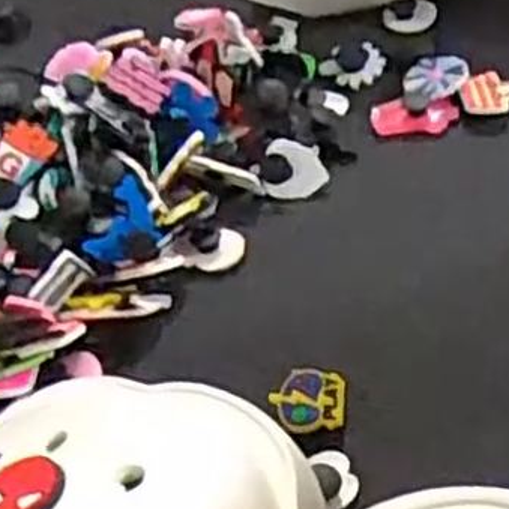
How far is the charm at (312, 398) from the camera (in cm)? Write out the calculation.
Edges: (268, 402), (347, 402)
True span: about 2.5 cm
Span in pixels = 347 - 268 = 79 px
Focal length: about 1000 px
Distance from the camera = focal length * true span / span in pixels = 1000 * 2.5 / 79 = 31.6 cm
